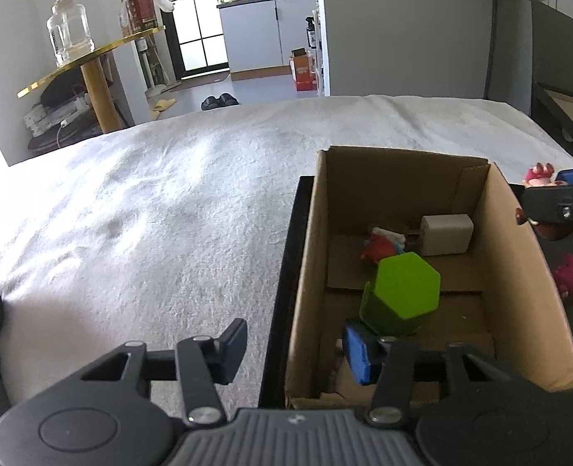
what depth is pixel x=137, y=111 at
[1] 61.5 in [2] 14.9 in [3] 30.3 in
1
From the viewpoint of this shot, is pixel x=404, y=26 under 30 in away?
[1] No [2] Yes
1
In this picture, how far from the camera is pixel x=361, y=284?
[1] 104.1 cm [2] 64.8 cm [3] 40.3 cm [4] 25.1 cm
4
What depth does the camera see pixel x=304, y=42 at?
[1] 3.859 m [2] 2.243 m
2
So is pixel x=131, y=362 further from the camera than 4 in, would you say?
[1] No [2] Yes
1
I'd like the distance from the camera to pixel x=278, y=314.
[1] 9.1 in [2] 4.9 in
1
